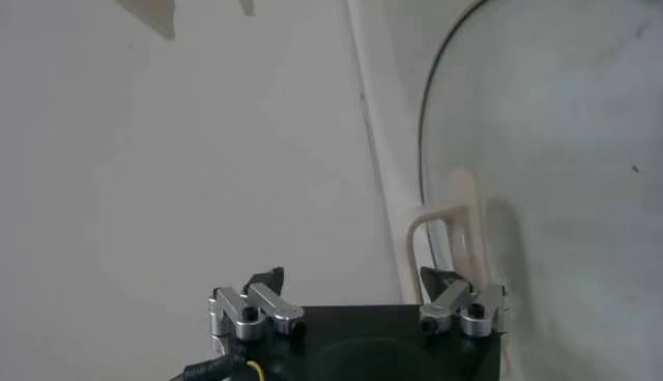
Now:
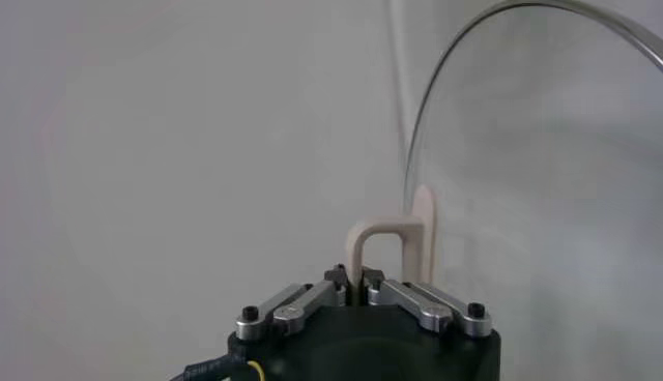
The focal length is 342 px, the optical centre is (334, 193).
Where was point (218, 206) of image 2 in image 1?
[188, 238]
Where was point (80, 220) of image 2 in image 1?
[44, 262]
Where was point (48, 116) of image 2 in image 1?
[2, 157]
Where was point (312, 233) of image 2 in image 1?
[288, 259]
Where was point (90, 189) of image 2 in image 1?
[53, 230]
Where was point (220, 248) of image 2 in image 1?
[194, 281]
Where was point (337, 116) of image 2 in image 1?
[305, 138]
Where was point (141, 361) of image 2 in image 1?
out of view
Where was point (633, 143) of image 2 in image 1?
[576, 196]
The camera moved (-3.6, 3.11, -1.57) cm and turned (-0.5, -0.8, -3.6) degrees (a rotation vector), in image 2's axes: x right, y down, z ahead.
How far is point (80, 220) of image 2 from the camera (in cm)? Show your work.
Same point in image 1: (44, 262)
Lens distortion: small
With the camera's turn undone = (44, 262) rotated by (0.5, 0.8, 3.6) degrees = (49, 240)
Disparity in x = 49 - 80 = -31 px
Pixels from centre = 49 - 334 = -285 px
Depth = (focal length * move right - pixels from centre * move ahead) / disparity = (342 * (-3.6) - (-285) * (-1.57)) / (-31) = (-1231.2 - 447.45) / (-31) = -1678.65 / (-31) = 54.2 cm
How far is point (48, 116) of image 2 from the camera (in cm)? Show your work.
Same point in image 1: (2, 157)
Lens distortion: small
With the camera's turn undone = (2, 157) rotated by (0.5, 0.8, 3.6) degrees = (14, 134)
Disparity in x = 14 - 48 = -34 px
Pixels from centre = 14 - 334 = -320 px
Depth = (focal length * move right - pixels from centre * move ahead) / disparity = (342 * (-3.6) - (-320) * (-1.57)) / (-34) = (-1231.2 - 502.4) / (-34) = -1733.6 / (-34) = 51.0 cm
